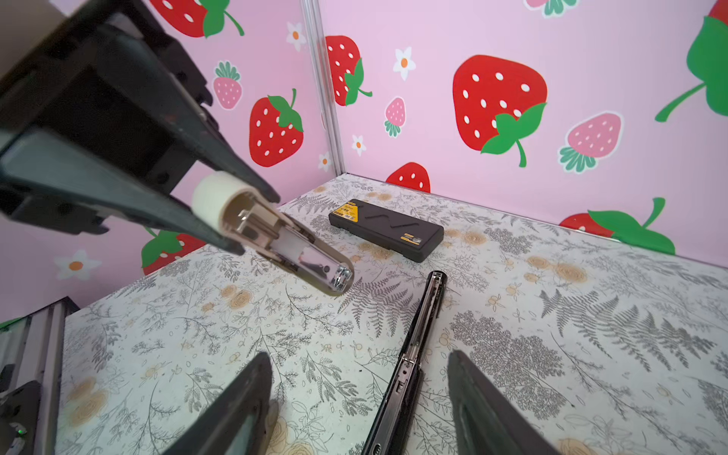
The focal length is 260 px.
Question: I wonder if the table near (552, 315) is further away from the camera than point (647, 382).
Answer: Yes.

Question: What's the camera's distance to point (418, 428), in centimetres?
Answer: Close to 25.3 centimetres.

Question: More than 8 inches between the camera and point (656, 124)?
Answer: Yes.

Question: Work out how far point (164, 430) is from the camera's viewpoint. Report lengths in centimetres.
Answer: About 28.5 centimetres from the camera.

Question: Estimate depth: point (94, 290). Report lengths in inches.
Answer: It's roughly 21.1 inches from the lens.

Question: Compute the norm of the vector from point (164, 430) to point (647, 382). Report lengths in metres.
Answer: The distance is about 0.513 metres.

